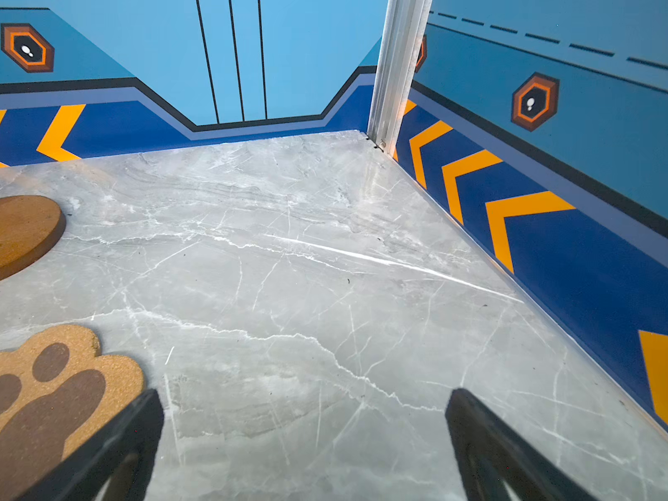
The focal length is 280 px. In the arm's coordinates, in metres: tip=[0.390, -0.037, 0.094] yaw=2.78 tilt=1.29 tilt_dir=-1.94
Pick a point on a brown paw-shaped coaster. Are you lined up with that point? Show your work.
Brown paw-shaped coaster: pixel (18, 406)
Spot straight below the gripper: (301, 465)
Gap right in the image: about -0.161 m
Gap up in the image: about 0.025 m
Image right, in the arm's axes = (cos(yaw), sin(yaw)) = (cos(2.78), sin(2.78)) = (-0.935, 0.354)
Image up, in the arm's axes = (-sin(yaw), cos(yaw)) = (-0.354, -0.935)
Move = gap right * image right + gap up * image up = -0.161 * (-0.935, 0.354) + 0.025 * (-0.354, -0.935) = (0.142, -0.080) m
Goal = tip + move = (0.390, -0.037) + (0.142, -0.080) = (0.532, -0.117) m
Length of the move = sqrt(0.142^2 + (-0.080)^2) = 0.163 m
Lined up (within 0.02 m)? 0.163 >= 0.02, so no
